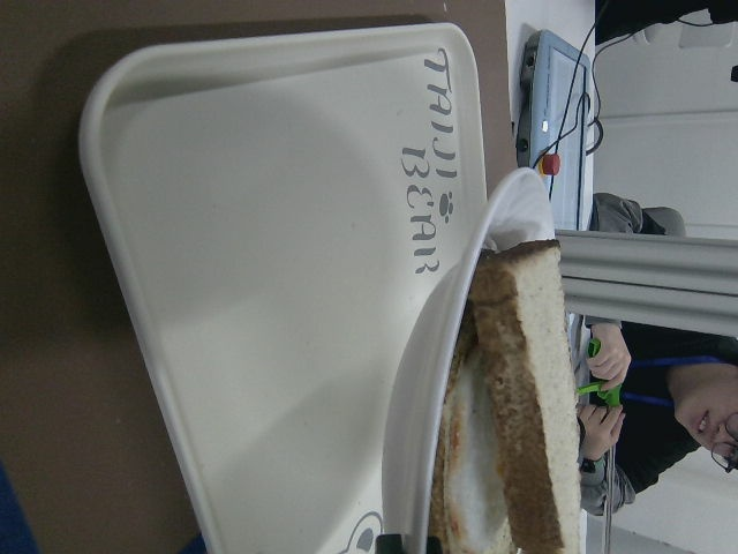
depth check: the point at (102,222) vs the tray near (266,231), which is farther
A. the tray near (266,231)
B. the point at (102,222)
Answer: A.
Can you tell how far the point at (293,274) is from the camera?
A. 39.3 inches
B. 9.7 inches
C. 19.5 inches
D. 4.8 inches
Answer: B.
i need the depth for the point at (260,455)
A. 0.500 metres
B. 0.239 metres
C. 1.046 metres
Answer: B.
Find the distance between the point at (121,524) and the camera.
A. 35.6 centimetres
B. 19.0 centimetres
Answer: B.
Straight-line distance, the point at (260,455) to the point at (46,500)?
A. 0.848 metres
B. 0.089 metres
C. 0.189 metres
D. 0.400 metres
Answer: B.
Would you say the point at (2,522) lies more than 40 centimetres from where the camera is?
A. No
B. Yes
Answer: A.
